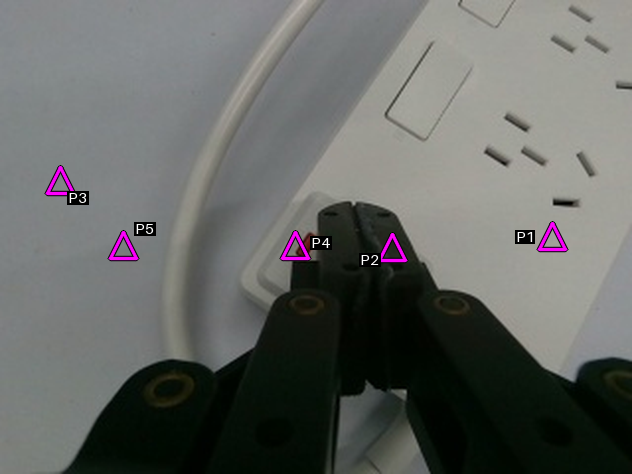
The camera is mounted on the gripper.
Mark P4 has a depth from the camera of 11.1 centimetres.
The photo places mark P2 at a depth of 8.3 centimetres.
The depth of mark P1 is 11.8 centimetres.
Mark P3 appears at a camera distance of 13.6 centimetres.
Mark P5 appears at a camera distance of 13.3 centimetres.
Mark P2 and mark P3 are 11.1 centimetres apart.
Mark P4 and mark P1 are 7.1 centimetres apart.
